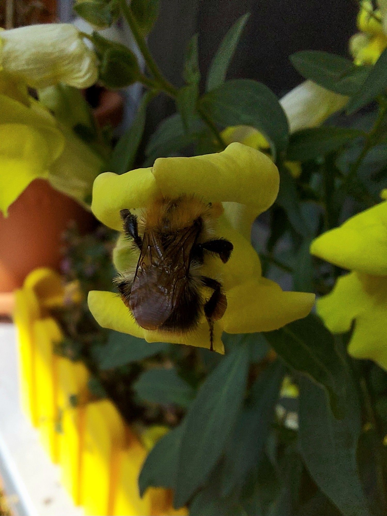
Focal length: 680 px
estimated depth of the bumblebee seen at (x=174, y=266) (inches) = 3.0
